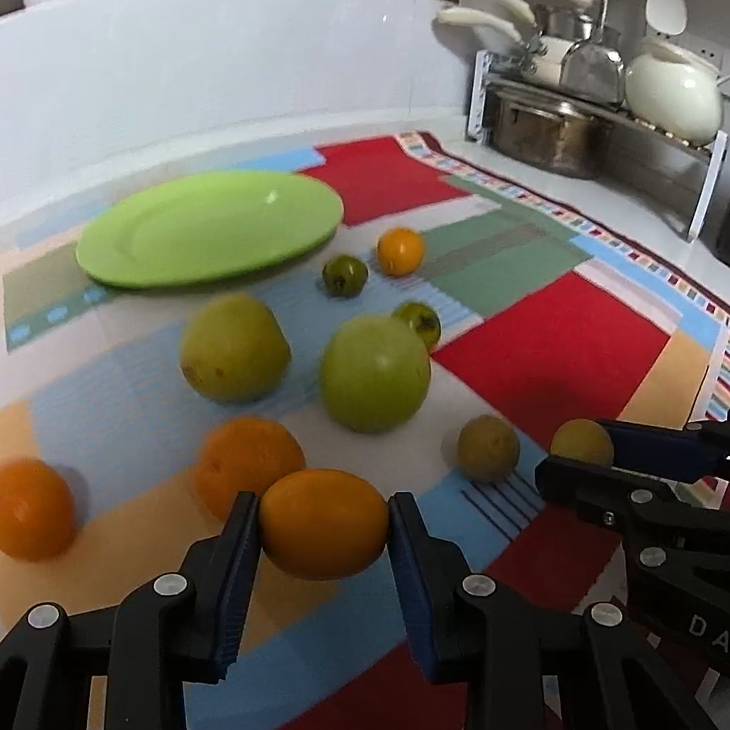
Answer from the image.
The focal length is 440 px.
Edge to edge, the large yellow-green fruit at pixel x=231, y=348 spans 47 millimeters.
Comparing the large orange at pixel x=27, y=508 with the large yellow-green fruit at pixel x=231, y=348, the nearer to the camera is the large orange.
